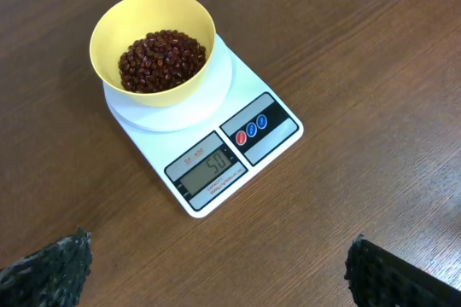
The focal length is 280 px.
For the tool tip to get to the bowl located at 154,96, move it 0.059 m to the left, 0.011 m up and 0.169 m forward.
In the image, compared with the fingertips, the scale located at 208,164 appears higher.
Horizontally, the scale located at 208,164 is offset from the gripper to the left.
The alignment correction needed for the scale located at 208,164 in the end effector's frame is 0.015 m to the left and 0.063 m down.
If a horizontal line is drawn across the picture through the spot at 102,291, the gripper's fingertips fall above it.
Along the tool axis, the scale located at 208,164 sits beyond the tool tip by 0.181 m.
